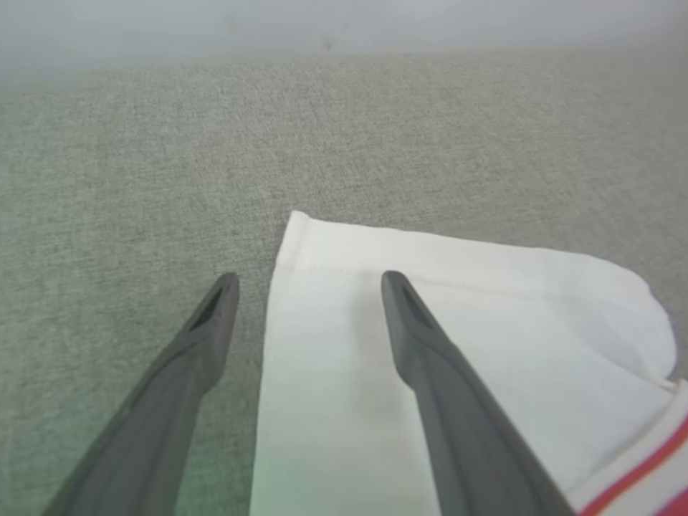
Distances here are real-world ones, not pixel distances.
Question: how far is it the spot at pixel (18,196) to the spot at pixel (24,214)
Answer: 0.8 centimetres

Question: Camera distance of the spot at pixel (24,214)?
Answer: 9.8 centimetres

Question: From the camera, how far is the spot at pixel (282,348)?
Answer: 10.3 centimetres

Question: How far would I have to move to get from the spot at pixel (282,348) to the spot at pixel (61,408) in a straight line?
Answer: 6.0 centimetres

